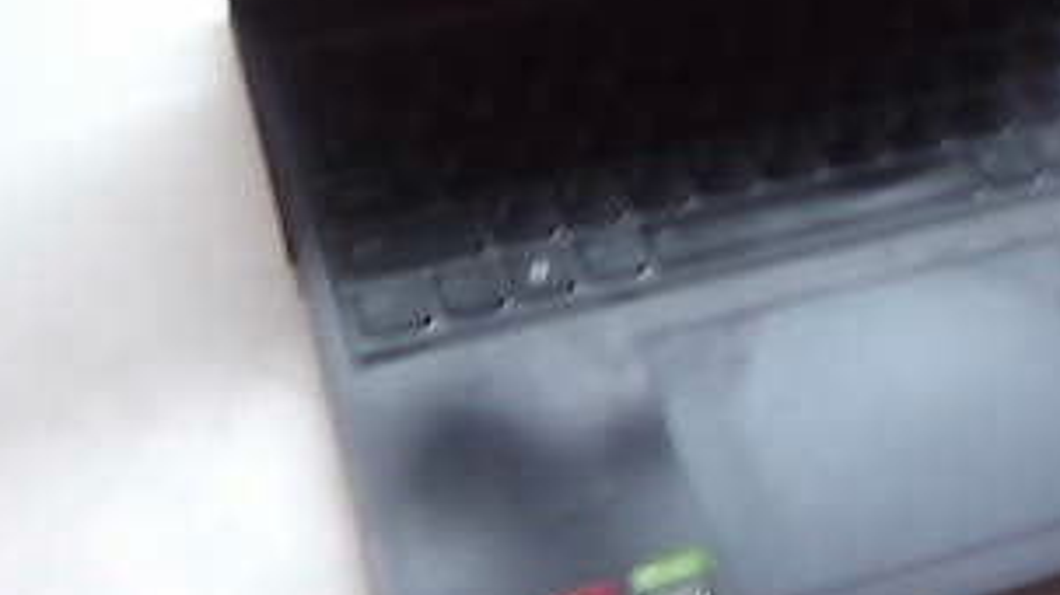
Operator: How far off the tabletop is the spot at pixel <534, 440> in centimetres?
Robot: about 1.9 centimetres
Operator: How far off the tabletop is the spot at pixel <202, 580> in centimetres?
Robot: about 0.0 centimetres
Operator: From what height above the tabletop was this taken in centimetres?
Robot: about 34.3 centimetres
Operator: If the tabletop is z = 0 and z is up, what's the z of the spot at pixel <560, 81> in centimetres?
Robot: about 2.1 centimetres
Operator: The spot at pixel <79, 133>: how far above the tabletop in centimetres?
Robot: about 0.0 centimetres
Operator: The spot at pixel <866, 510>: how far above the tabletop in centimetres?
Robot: about 1.8 centimetres
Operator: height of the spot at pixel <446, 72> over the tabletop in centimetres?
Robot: about 2.2 centimetres
